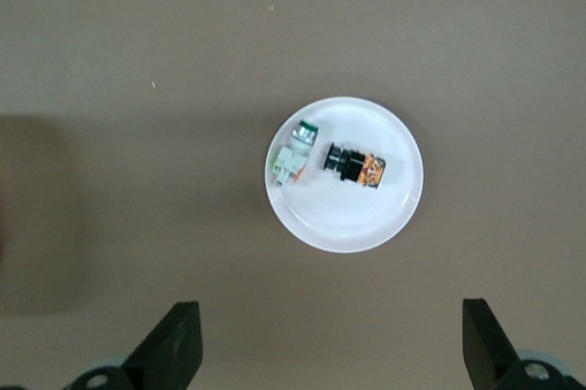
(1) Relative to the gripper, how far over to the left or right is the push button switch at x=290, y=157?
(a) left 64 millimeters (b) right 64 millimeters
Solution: a
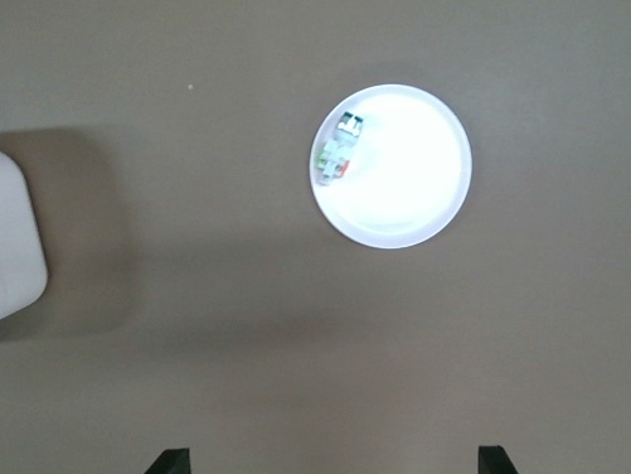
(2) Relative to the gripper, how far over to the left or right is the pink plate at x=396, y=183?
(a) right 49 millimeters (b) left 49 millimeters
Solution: a
